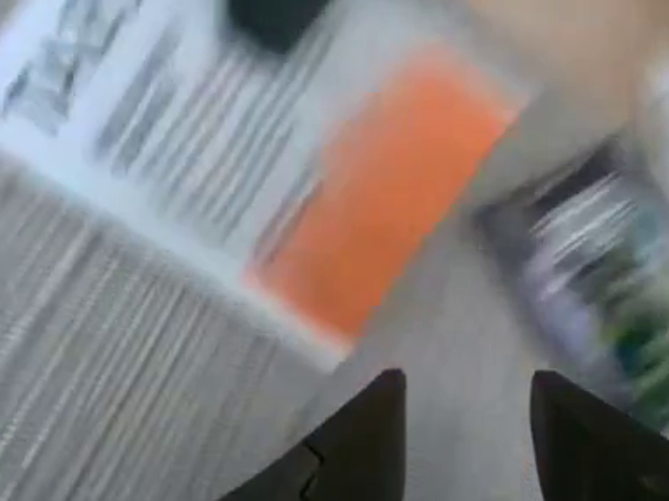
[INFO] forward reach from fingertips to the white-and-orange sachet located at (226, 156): 1.0 inches
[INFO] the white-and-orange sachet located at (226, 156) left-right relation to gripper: Left
